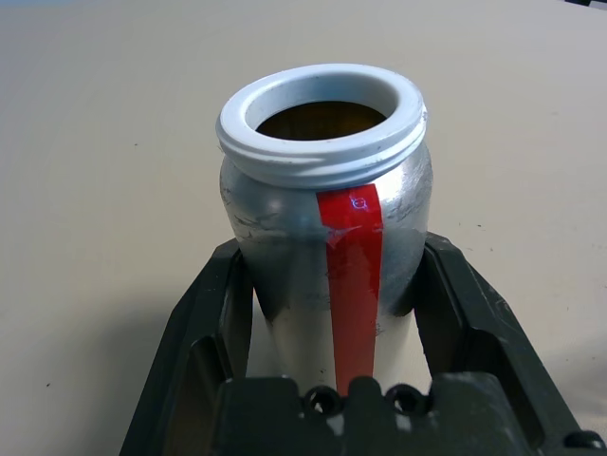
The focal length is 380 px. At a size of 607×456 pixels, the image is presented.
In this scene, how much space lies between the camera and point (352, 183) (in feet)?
0.246

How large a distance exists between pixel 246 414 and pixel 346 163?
0.047 m

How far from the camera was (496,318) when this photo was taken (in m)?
0.077

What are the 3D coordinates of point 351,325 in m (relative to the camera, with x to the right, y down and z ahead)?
(0.012, 0.024, 0.094)

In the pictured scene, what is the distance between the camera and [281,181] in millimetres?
75

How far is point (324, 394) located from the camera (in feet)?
0.196

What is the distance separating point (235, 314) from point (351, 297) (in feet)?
0.093

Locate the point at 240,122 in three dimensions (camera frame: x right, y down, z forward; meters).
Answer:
(-0.014, -0.024, 0.082)

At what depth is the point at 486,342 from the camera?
0.245 ft

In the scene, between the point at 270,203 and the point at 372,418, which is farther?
the point at 270,203

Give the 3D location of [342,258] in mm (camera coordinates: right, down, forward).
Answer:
(8, 6, 80)

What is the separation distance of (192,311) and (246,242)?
20 millimetres

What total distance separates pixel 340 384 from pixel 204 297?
0.166ft

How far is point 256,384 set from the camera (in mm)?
62

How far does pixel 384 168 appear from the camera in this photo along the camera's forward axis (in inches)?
2.93

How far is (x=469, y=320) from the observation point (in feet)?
0.252

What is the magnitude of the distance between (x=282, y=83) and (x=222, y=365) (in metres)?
0.068

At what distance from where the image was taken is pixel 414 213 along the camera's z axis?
0.272 feet

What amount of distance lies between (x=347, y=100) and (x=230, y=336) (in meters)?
0.065

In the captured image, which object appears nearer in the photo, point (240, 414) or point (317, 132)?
point (240, 414)

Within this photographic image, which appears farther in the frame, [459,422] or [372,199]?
[372,199]
